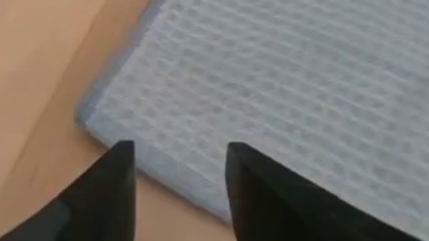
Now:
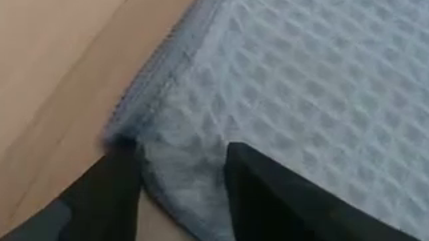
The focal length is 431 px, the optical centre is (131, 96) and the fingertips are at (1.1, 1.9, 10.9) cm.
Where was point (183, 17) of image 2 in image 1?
[119, 44]
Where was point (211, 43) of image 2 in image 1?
[135, 58]
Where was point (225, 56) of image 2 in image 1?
[149, 64]
